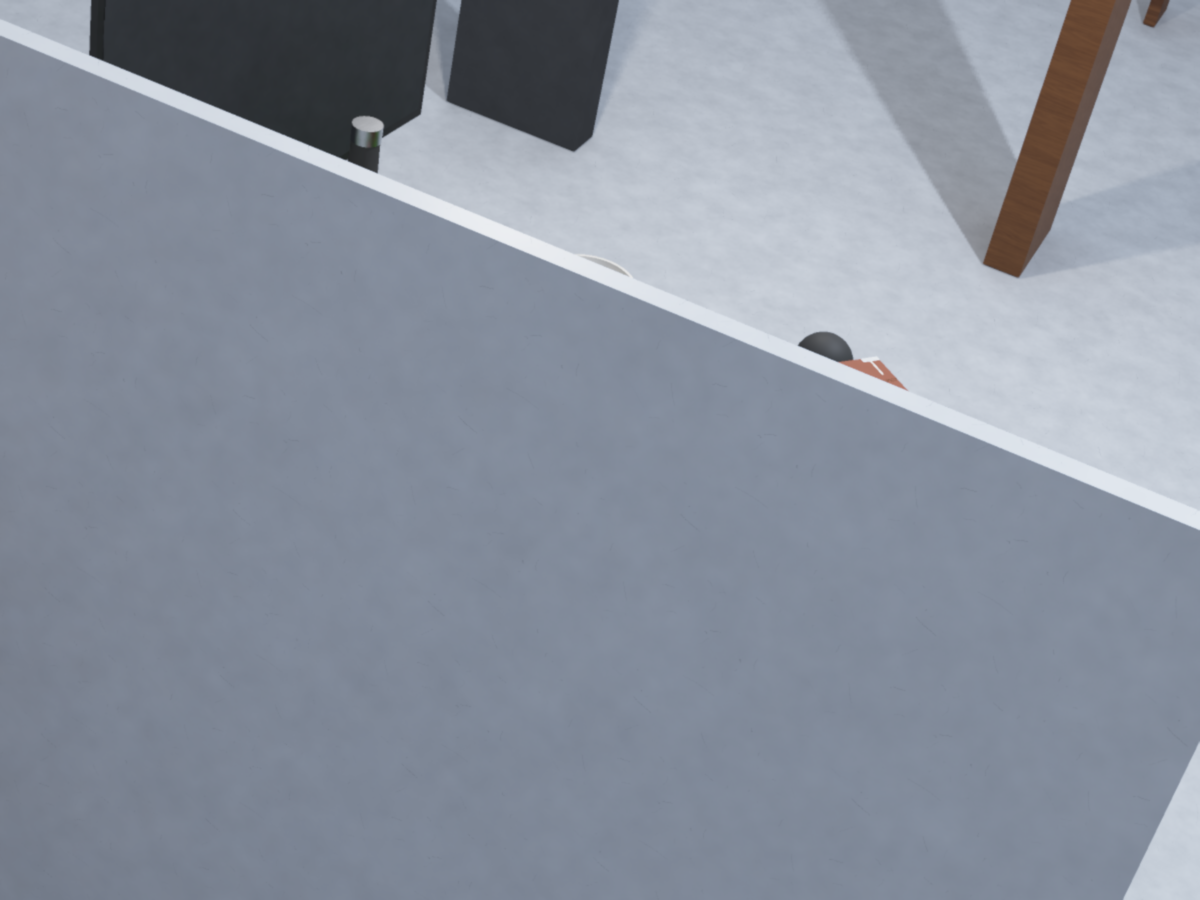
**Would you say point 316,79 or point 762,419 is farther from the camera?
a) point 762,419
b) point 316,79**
b

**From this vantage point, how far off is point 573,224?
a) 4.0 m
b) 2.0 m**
a

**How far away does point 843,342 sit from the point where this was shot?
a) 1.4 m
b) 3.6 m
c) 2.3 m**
c

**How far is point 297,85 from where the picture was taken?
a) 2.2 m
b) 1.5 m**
a

